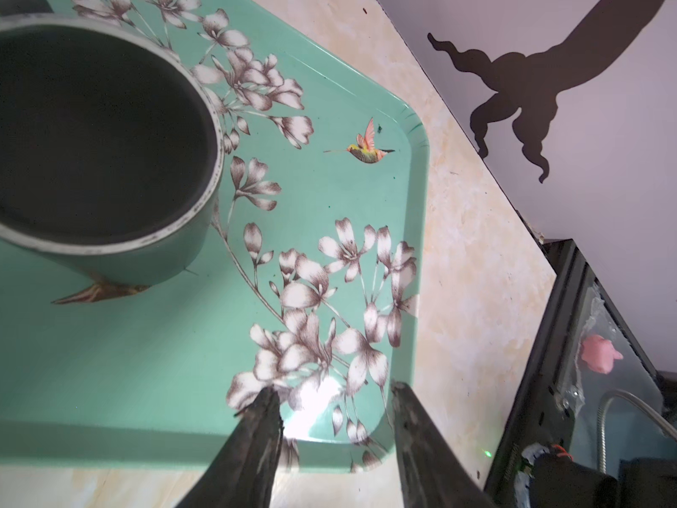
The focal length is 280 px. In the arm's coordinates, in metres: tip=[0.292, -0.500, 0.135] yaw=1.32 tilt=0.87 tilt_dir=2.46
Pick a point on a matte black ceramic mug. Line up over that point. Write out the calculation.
Matte black ceramic mug: pixel (72, 151)
Spot straight below the gripper: (255, 372)
Error right in the image ~ -0.085 m
Error up in the image ~ 0.074 m
Image right, in the arm's axes = (cos(yaw), sin(yaw)) = (cos(1.32), sin(1.32)) = (0.248, 0.969)
Image up, in the arm's axes = (-sin(yaw), cos(yaw)) = (-0.969, 0.248)
Move = error right * image right + error up * image up = -0.085 * (0.248, 0.969) + 0.074 * (-0.969, 0.248) = (-0.093, -0.064) m
Target = tip + move = (0.292, -0.500) + (-0.093, -0.064) = (0.199, -0.564) m
Length of the move = sqrt((-0.093)**2 + (-0.064)**2) = 0.113 m
Already lined up (within 0.02 m)? 0.113 >= 0.02, so no
